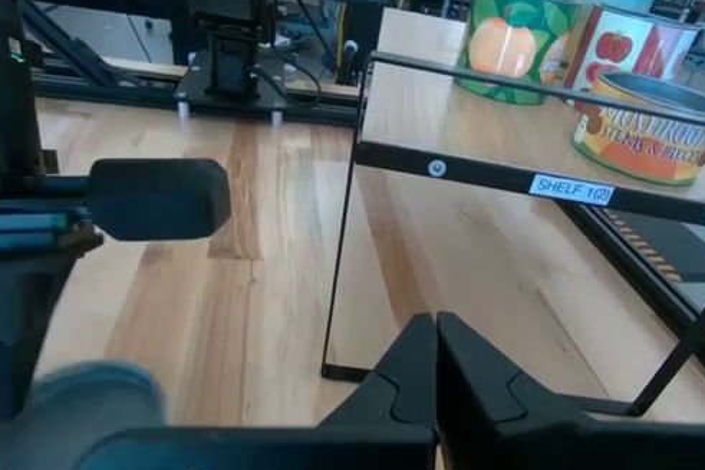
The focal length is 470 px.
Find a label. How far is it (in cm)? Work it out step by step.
Pixel: (549, 187)
Endpoints: (533, 183), (611, 196)
Size in the image = √((611 − 533)² + (196 − 183)²) = 79 px
True size ≈ 3.5 cm
Distance from the camera = focal length × true size ÷ size in the image = 470 × 3.5 ÷ 79 = 20.8 cm
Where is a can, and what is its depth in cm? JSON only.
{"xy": [655, 147], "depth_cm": 21.2}
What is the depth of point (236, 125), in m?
0.55
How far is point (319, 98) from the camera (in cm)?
60.8
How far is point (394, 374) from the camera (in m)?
0.07
